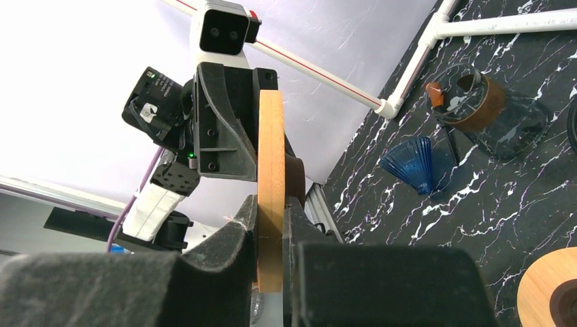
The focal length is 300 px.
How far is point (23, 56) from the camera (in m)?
0.638
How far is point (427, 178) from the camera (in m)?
0.486
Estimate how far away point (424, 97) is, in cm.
59.6
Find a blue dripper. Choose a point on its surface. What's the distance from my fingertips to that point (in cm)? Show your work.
Where the fingertips would meet: at (273, 201), depth ≈ 14.9 cm
Blue dripper: at (405, 161), depth ≈ 49.9 cm
Forward = object depth − fingertip depth = 49.9 − 14.9 = 35.0 cm
Right of the fingertips ≈ 20.6 cm
Down from the fingertips ≈ -2.6 cm
Straight-line distance = √(forward² + right² + down²) = √(35.0² + 20.6² + (-2.6)²) = 40.7 cm
